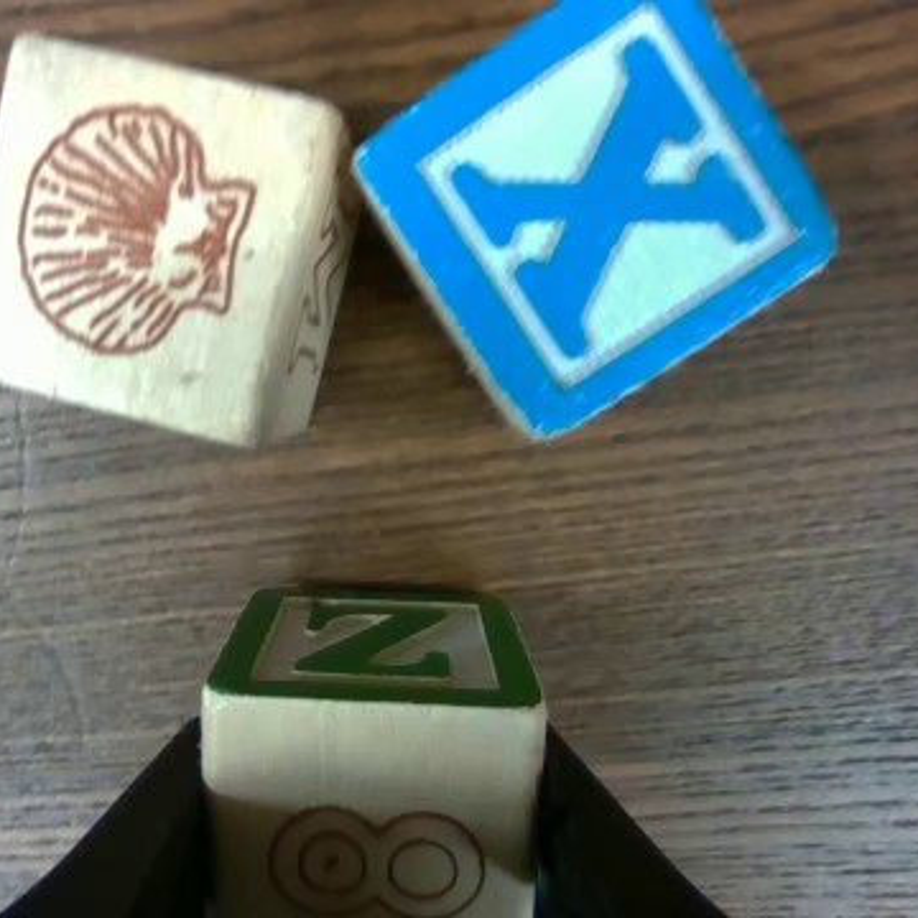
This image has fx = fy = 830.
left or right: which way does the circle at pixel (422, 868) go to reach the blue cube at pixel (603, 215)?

right

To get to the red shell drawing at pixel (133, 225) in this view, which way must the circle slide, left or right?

left

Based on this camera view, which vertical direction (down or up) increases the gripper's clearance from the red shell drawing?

down

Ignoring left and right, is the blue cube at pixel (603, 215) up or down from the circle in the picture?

up

